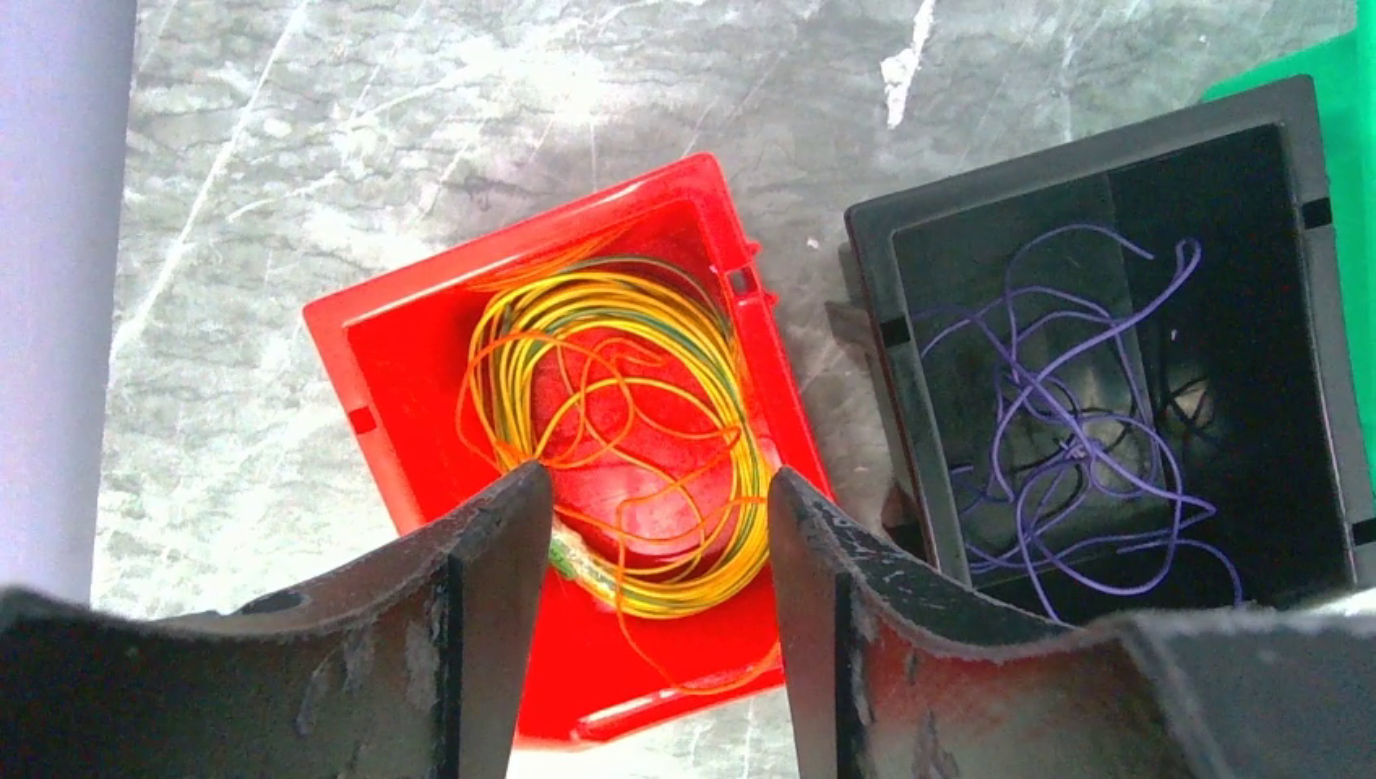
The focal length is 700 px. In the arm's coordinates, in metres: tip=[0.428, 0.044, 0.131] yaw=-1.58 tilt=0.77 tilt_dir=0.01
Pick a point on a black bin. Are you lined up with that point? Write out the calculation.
Black bin: at (1201, 182)
Where the gripper would land, going straight down: (676, 403)
Gap right in the picture ≈ 0.153 m
Gap up in the picture ≈ 0.074 m
Picture right, in the arm's axes = (cos(yaw), sin(yaw)) = (cos(-1.58), sin(-1.58)) = (-0.009, -1.000)
Picture up, in the arm's axes = (-sin(yaw), cos(yaw)) = (1.000, -0.009)
Move = gap right × picture right + gap up × picture up = 0.153 × (-0.009, -1.000) + 0.074 × (1.000, -0.009) = (0.073, -0.154) m
New position = tip + move = (0.428, 0.044) + (0.073, -0.154) = (0.501, -0.110) m
Distance to move = √(0.073² + (-0.154)²) = 0.170 m
Lined up (within 0.02 m)? 0.170 ≥ 0.02, so no
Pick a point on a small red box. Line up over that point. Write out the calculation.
Small red box: at (388, 325)
Where the gripper would land, going straight down: (676, 403)
Gap right in the picture ≈ -0.080 m
Gap up in the picture ≈ 0.030 m
Picture right, in the arm's axes = (cos(yaw), sin(yaw)) = (cos(-1.58), sin(-1.58)) = (-0.009, -1.000)
Picture up, in the arm's axes = (-sin(yaw), cos(yaw)) = (1.000, -0.009)
Move = gap right × picture right + gap up × picture up = -0.080 × (-0.009, -1.000) + 0.030 × (1.000, -0.009) = (0.031, 0.080) m
New position = tip + move = (0.428, 0.044) + (0.031, 0.080) = (0.459, 0.124) m
Distance to move = √(0.031² + 0.080²) = 0.086 m
Lined up to begin with (within 0.02 m)? 0.086 ≥ 0.02, so no
